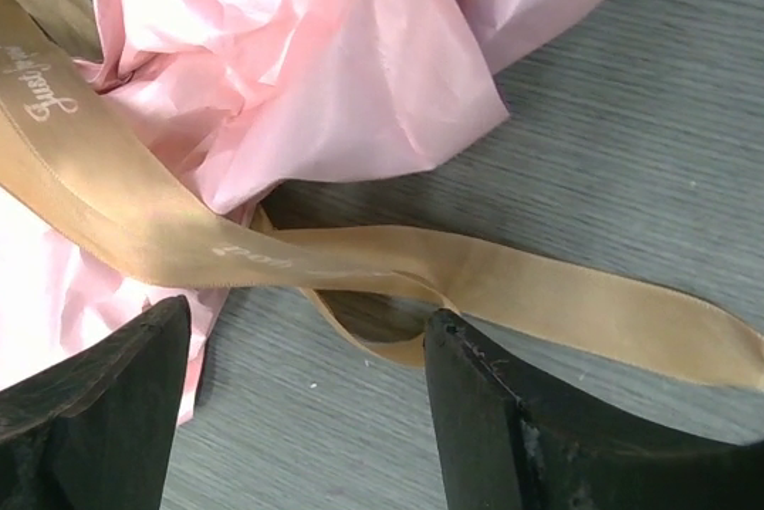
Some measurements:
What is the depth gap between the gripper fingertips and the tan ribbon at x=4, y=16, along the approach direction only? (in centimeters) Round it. 10 centimeters.
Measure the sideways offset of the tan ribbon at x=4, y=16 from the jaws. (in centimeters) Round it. 10 centimeters left.
